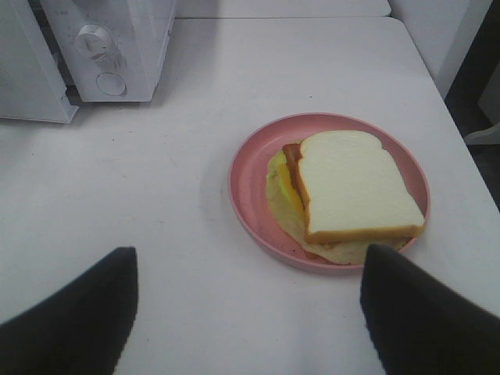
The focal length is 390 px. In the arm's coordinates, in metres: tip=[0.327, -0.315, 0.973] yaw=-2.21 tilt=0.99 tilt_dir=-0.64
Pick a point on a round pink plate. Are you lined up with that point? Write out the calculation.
Round pink plate: pixel (250, 180)
Spot straight below the gripper: below the image
Gap right in the image ≈ 0.008 m
Gap up in the image ≈ 0.207 m
Image right, in the arm's axes = (cos(yaw), sin(yaw)) = (cos(-2.21), sin(-2.21)) = (-0.597, -0.803)
Image up, in the arm's axes = (-sin(yaw), cos(yaw)) = (0.803, -0.597)
Move = gap right × image right + gap up × image up = 0.008 × (-0.597, -0.803) + 0.207 × (0.803, -0.597) = (0.161, -0.130) m
Goal = tip + move = (0.327, -0.315) + (0.161, -0.130) = (0.488, -0.445) m
Length of the move = √(0.161² + (-0.130)²) = 0.207 m
Lined up (within 0.02 m)? 0.207 ≥ 0.02, so no
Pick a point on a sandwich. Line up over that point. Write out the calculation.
Sandwich: pixel (351, 188)
Spot straight below the gripper: below the image
Gap right in the image ≈ 0.106 m
Gap up in the image ≈ 0.163 m
Image right, in the arm's axes = (cos(yaw), sin(yaw)) = (cos(-2.21), sin(-2.21)) = (-0.597, -0.803)
Image up, in the arm's axes = (-sin(yaw), cos(yaw)) = (0.803, -0.597)
Move = gap right × image right + gap up × image up = 0.106 × (-0.597, -0.803) + 0.163 × (0.803, -0.597) = (0.068, -0.182) m
Goal = tip + move = (0.327, -0.315) + (0.068, -0.182) = (0.395, -0.497) m
Length of the move = √(0.068² + (-0.182)²) = 0.194 m
Lined up already (within 0.02 m)? 0.194 ≥ 0.02, so no
